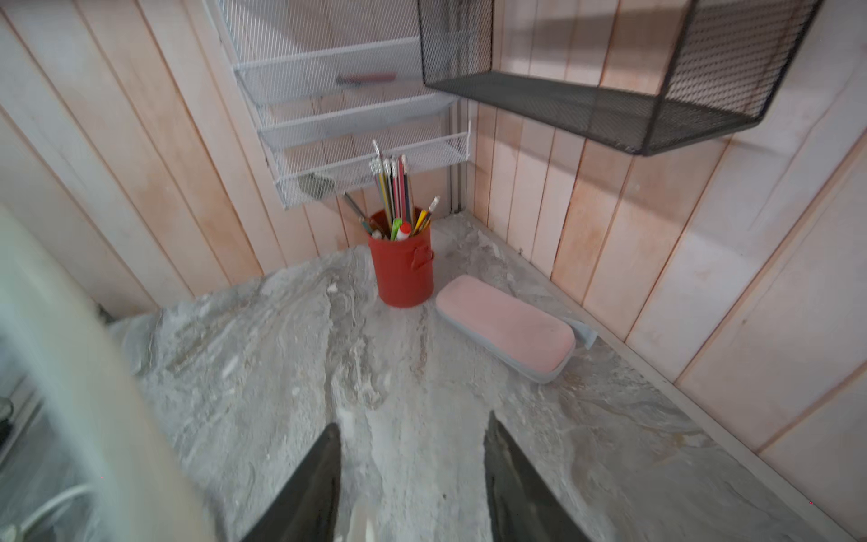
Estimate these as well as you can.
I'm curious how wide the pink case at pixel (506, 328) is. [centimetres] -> 7.5 centimetres
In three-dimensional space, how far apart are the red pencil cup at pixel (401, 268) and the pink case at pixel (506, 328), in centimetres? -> 15.8 centimetres
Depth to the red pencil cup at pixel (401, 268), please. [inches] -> 16.7 inches
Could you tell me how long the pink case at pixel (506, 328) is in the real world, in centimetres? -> 17.8 centimetres
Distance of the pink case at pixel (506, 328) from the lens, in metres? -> 0.369 metres
